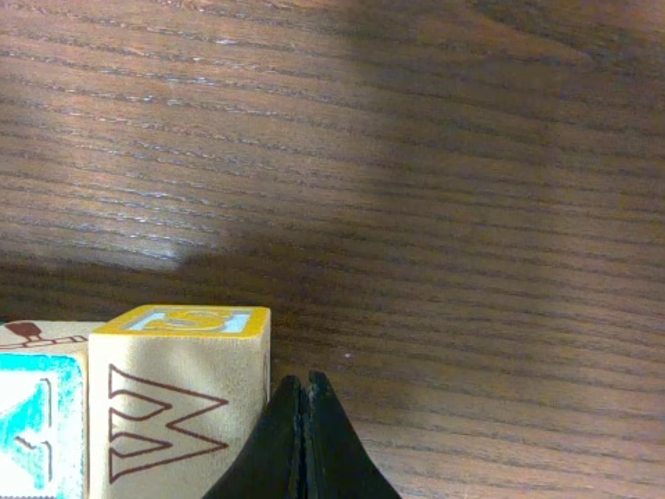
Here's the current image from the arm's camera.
Prompt: Find the depth of the surface at column 374, row 83. [cm] Answer in JSON.
Response: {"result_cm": 11}

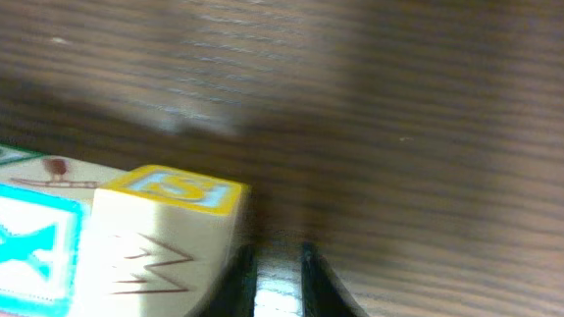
Prompt: Find the depth of the surface at column 437, row 233. [cm] Answer in JSON.
Response: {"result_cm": 10}

